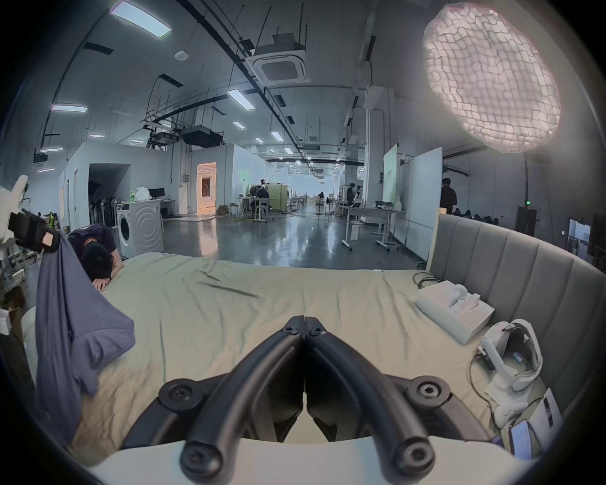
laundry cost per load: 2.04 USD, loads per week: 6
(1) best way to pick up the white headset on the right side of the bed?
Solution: Gently, by its strap, minding nearby cables
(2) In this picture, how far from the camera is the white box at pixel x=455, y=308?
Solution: 1.4 ft, roughly.
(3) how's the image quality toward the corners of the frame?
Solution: The corners go dark from heavy fisheye vignetting.
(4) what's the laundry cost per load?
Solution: 2.04 USD
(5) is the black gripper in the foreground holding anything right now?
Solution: No, nothing between the jaws
